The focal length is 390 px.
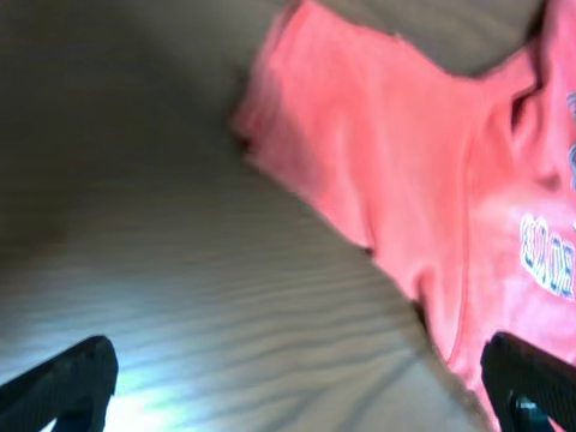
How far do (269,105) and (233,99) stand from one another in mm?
15

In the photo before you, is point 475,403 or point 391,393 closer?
point 391,393

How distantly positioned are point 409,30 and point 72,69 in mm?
170

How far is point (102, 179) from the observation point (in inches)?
5.28

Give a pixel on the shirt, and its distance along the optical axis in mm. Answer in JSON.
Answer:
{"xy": [430, 180], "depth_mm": 223}

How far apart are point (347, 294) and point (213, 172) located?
0.09m

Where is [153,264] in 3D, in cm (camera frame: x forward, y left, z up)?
(14.3, 4.9, -1.8)

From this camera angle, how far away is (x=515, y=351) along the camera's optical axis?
82 millimetres

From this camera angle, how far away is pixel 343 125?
184 mm

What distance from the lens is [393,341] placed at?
0.687 feet

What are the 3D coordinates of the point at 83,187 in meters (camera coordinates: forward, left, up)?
(0.131, 0.068, 0.009)

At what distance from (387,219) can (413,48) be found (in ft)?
0.31

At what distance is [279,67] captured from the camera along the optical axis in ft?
0.54

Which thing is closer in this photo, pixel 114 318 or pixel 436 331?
pixel 114 318

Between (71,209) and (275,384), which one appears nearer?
(71,209)

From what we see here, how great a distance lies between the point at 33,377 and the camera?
71 millimetres

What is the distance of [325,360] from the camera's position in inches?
7.30

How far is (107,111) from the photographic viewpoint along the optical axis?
135 mm
